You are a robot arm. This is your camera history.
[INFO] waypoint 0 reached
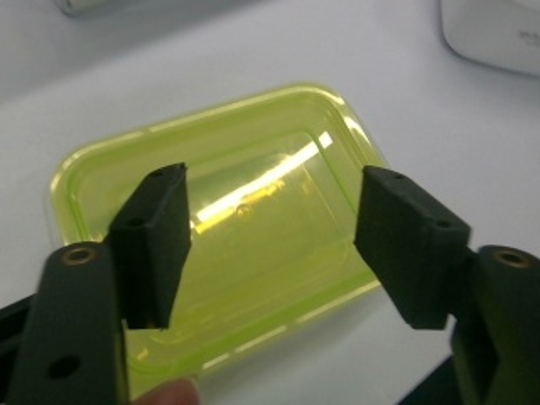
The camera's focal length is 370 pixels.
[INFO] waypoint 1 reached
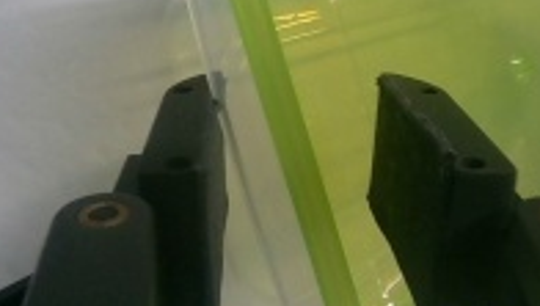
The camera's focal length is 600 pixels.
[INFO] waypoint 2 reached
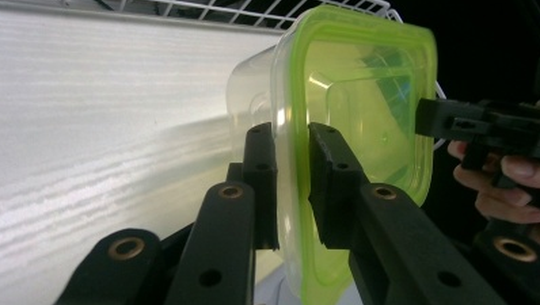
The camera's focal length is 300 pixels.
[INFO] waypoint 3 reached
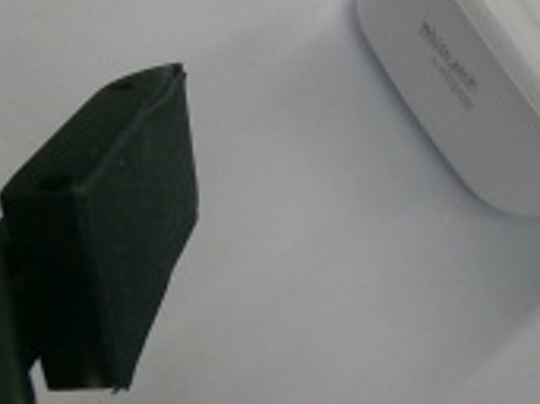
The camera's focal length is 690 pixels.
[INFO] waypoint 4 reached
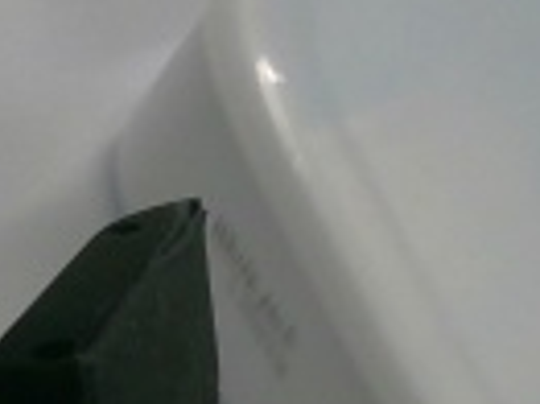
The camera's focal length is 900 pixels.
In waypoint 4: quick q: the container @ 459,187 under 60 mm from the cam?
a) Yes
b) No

b) No

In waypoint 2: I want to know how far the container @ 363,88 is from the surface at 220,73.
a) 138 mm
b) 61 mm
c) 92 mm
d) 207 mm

c) 92 mm

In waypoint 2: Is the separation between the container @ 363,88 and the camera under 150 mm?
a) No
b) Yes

a) No

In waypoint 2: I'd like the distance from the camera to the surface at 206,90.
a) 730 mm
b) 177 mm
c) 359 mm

b) 177 mm

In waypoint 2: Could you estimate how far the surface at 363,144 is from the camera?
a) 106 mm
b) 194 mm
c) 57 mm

b) 194 mm

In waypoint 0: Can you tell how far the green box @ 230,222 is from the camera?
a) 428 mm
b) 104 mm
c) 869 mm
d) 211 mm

d) 211 mm

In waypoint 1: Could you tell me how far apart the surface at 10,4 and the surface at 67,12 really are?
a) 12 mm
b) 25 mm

a) 12 mm

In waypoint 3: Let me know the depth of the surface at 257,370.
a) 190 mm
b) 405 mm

a) 190 mm

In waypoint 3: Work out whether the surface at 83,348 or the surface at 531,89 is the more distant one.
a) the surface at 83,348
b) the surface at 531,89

b) the surface at 531,89

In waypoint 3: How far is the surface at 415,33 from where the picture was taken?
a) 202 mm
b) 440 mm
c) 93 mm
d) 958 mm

a) 202 mm

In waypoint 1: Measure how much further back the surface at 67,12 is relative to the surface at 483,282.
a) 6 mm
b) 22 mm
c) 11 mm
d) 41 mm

d) 41 mm

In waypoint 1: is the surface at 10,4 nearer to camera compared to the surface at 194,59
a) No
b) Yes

b) Yes

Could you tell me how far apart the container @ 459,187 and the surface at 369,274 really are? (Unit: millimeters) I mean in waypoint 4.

27 mm

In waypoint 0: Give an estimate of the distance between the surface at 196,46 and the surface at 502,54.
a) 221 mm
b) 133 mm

a) 221 mm

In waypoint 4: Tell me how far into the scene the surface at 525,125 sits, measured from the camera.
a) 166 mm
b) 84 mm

a) 166 mm

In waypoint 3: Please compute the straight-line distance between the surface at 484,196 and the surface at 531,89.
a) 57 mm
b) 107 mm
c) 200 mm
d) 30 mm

a) 57 mm

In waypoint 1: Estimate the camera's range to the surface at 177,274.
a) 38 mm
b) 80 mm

b) 80 mm

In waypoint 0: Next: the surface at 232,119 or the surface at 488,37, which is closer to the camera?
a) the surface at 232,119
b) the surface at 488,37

a) the surface at 232,119

